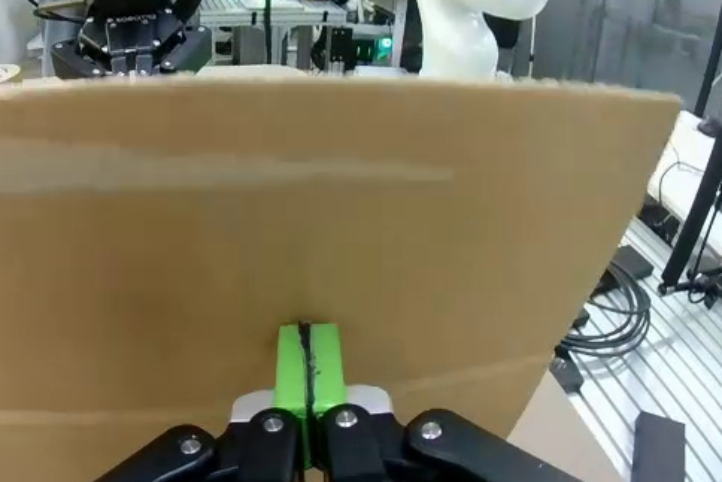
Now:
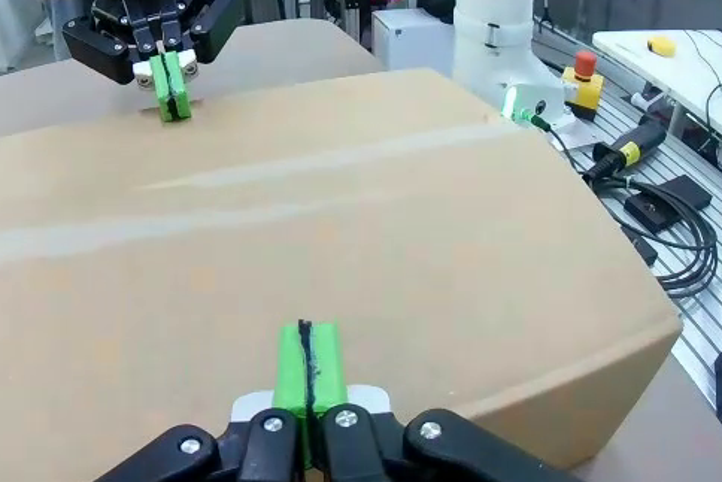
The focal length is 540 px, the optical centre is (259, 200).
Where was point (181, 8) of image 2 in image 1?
[155, 44]
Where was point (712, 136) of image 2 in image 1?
[667, 212]
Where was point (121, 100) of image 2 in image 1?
hidden
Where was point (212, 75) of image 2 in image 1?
hidden
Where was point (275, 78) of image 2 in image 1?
hidden
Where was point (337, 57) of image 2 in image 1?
hidden
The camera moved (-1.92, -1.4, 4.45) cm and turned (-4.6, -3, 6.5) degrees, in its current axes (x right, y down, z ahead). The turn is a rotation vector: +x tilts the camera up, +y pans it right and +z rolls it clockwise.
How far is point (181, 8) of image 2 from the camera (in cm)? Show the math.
Same point in image 1: (155, 44)
Lens distortion: too large to triangulate
Estimated depth ≈ 33.8 cm
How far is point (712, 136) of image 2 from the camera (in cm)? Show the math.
Same point in image 1: (667, 212)
Lens distortion: too large to triangulate
Estimated depth ≈ 64.9 cm
